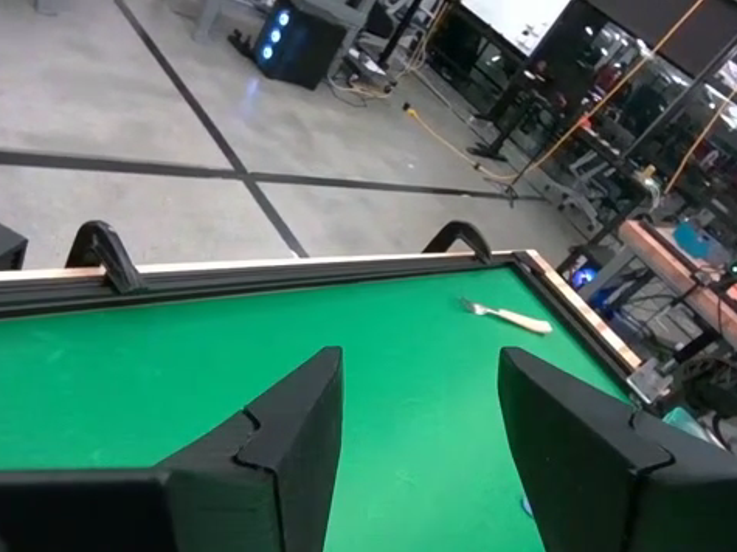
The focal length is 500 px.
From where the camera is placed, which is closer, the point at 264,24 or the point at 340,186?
the point at 340,186

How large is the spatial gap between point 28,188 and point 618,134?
4.022 metres

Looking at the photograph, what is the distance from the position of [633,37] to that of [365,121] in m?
2.240

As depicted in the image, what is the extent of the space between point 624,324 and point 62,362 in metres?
3.025

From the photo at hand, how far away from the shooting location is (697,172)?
3894 mm

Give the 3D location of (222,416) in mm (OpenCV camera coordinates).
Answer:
(-113, 109, 388)

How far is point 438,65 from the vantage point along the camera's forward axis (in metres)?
5.593

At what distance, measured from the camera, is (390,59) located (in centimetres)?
473.5

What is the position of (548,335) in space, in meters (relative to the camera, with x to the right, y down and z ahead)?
(0.290, 0.097, 0.803)

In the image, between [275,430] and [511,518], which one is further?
[511,518]

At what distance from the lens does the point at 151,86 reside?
94.55 inches

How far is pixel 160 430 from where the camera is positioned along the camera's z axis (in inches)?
13.95

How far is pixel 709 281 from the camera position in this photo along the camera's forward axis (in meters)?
1.894

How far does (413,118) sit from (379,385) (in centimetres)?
408.7

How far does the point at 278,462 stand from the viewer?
0.060 metres

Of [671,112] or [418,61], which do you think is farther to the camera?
[418,61]

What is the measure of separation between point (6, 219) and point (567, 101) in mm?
3769

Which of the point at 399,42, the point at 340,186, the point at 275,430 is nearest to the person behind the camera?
the point at 275,430

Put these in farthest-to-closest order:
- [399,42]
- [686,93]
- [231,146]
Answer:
[399,42], [686,93], [231,146]

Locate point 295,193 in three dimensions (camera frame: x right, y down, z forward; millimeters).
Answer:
(-346, -394, 2403)

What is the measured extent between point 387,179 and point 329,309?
8.672ft

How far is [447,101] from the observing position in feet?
17.526

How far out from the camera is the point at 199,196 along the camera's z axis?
1.989m
